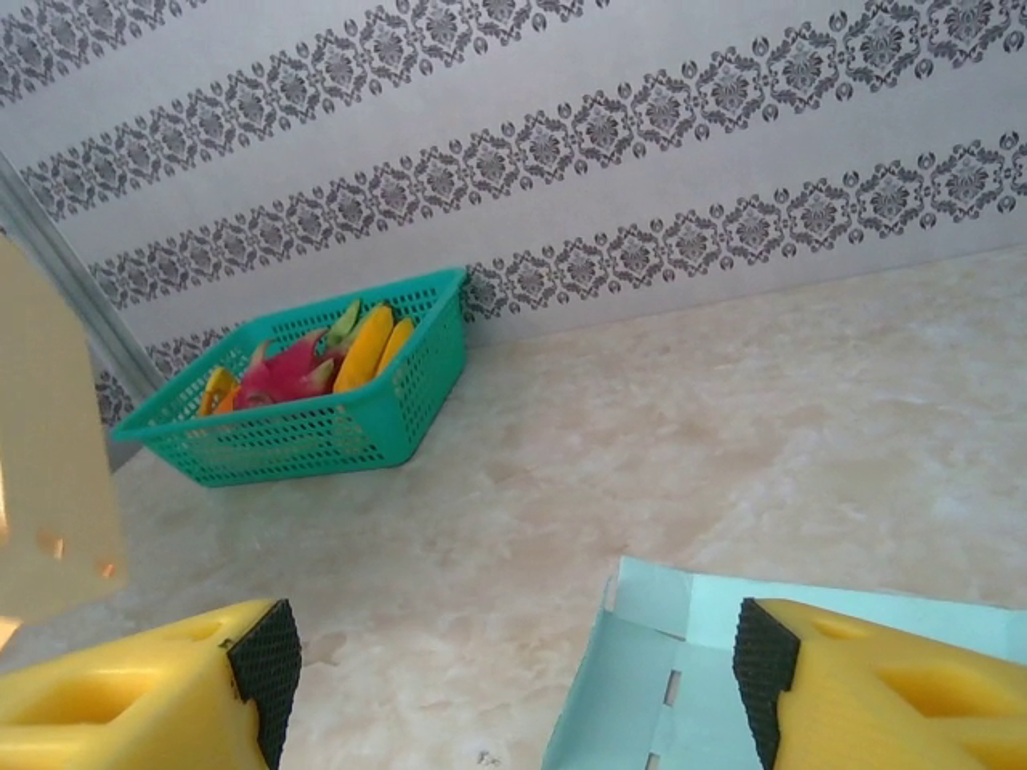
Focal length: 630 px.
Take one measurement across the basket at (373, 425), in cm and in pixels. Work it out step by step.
Real size ~ 34.7 cm
Edge pixels: (134, 440), (463, 356)
Apparent size = sqrt((463 - 134)**2 + (440 - 356)**2) = 340 px
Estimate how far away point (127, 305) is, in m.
0.891
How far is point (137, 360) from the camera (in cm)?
92.7
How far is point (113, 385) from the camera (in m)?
0.912
